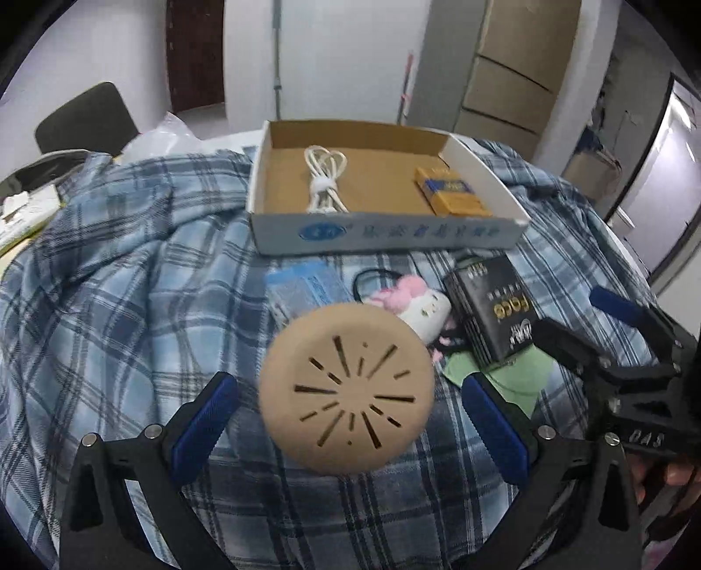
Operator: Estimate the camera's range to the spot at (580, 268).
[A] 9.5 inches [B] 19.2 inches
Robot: A
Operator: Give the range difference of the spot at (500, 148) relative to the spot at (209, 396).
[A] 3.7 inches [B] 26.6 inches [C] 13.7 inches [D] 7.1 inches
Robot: C
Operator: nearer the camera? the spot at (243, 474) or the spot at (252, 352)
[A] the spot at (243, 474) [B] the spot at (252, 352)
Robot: A
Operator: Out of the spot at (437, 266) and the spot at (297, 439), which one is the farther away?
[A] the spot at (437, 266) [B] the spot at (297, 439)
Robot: A
